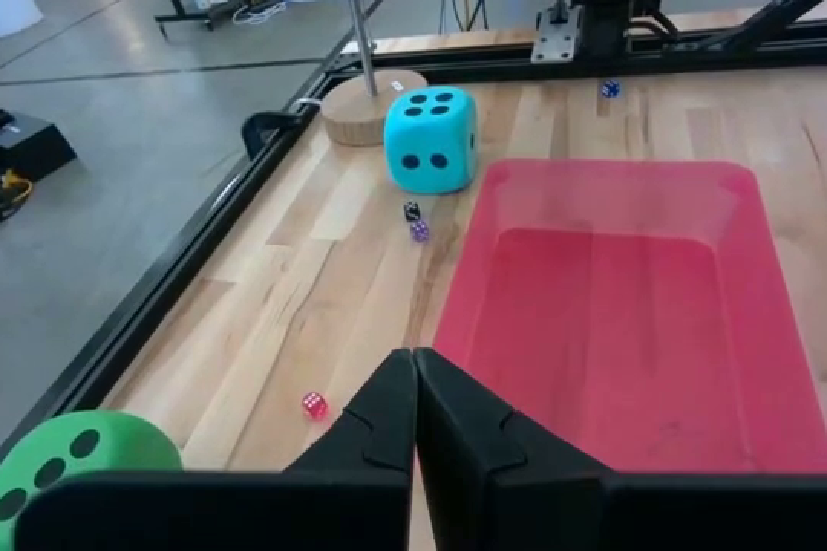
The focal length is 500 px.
If the teal die at pixel (431, 123) were knocked directly away from the bright green die at pixel (83, 443), would it slide toward the right or left edge of the picture? Answer: right
Suppose the picture were reflected as in a mirror. Where would the gripper sit relative to the bright green die at pixel (83, 443), right or left? Answer: left
To bring the camera into contact with one of the bright green die at pixel (83, 443) or the tiny purple die at pixel (420, 230), which needs more travel? Answer: the tiny purple die
If the bright green die at pixel (83, 443) and the tiny purple die at pixel (420, 230) were towed in a line straight toward the camera, would the bright green die at pixel (83, 443) be in front? Answer: yes
